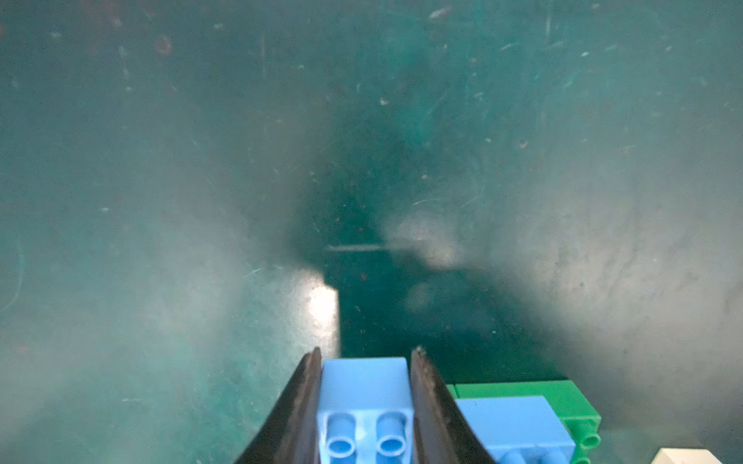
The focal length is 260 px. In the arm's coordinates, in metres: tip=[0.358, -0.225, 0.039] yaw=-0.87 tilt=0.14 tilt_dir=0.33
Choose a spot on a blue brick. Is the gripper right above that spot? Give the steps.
Blue brick: at (365, 410)
Where the gripper would land: (369, 372)
Offset right in the image ≈ -0.002 m
Offset up in the image ≈ 0.003 m
Image right, in the arm's axes = (cos(yaw), sin(yaw)) = (cos(-0.87), sin(-0.87)) = (0.645, -0.764)
Image up, in the arm's axes = (-sin(yaw), cos(yaw)) = (0.764, 0.645)
Move = offset right * image right + offset up * image up = -0.002 * (0.645, -0.764) + 0.003 * (0.764, 0.645) = (0.001, 0.003) m
Goal = tip + move = (0.358, -0.225) + (0.001, 0.003) = (0.359, -0.222) m
Length of the move = sqrt(0.001^2 + 0.003^2) = 0.003 m
Lined up (within 0.02 m)? 0.003 < 0.02, so yes
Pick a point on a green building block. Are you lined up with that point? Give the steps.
Green building block: at (576, 413)
Where the gripper would land: (369, 372)
Offset right in the image ≈ 0.099 m
Offset up in the image ≈ -0.041 m
Image right, in the arm's axes = (cos(yaw), sin(yaw)) = (cos(-0.87), sin(-0.87)) = (0.645, -0.764)
Image up, in the arm's axes = (-sin(yaw), cos(yaw)) = (0.764, 0.645)
Move = offset right * image right + offset up * image up = 0.099 * (0.645, -0.764) + (-0.041) * (0.764, 0.645) = (0.033, -0.102) m
Goal = tip + move = (0.358, -0.225) + (0.033, -0.102) = (0.391, -0.327) m
Length of the move = sqrt(0.033^2 + (-0.102)^2) = 0.107 m
Lined up (within 0.02 m)? 0.107 >= 0.02, so no
